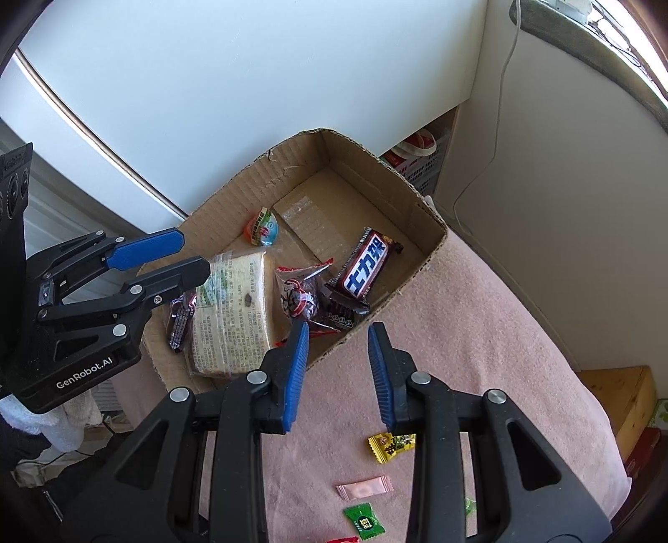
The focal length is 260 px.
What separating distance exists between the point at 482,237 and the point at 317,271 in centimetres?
70.5

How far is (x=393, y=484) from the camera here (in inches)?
6.68

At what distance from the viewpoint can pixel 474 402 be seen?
6.7 cm

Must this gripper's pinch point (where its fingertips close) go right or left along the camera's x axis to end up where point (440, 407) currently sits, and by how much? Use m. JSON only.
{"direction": "right", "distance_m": 0.030}

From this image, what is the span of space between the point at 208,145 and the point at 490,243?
30.70 inches

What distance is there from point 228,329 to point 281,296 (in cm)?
5.3

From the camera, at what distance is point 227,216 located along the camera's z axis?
0.245m

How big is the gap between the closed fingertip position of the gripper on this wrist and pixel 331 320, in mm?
78

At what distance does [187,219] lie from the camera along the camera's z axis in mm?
218

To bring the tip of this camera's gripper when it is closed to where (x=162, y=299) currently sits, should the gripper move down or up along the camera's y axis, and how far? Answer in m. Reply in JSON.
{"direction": "up", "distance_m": 0.019}

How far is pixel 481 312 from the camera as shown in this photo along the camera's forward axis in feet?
0.675

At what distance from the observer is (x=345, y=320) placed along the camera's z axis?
211 mm

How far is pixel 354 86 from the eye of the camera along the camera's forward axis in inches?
10.72

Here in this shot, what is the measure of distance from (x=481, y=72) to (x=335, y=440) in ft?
2.157

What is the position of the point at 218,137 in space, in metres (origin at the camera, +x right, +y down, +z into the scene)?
(-0.117, -0.132, 0.219)

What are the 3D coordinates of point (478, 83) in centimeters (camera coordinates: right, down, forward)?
(31.0, -39.5, 38.2)

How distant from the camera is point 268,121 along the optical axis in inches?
9.61

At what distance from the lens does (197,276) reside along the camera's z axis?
13.8cm

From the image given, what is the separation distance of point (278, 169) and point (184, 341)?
0.633 ft

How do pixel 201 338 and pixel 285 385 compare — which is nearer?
pixel 285 385

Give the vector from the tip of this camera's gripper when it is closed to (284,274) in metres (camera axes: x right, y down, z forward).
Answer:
(-0.044, -0.031, 0.096)

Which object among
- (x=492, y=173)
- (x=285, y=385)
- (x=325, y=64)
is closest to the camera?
(x=285, y=385)

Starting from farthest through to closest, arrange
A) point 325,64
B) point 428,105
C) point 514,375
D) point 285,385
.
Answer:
point 428,105 → point 325,64 → point 514,375 → point 285,385

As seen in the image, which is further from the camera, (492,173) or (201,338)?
(492,173)

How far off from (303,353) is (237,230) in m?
0.202

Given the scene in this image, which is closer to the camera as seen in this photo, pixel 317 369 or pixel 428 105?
pixel 317 369

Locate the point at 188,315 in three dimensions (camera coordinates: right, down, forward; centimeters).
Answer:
(-12.4, 4.1, 19.3)
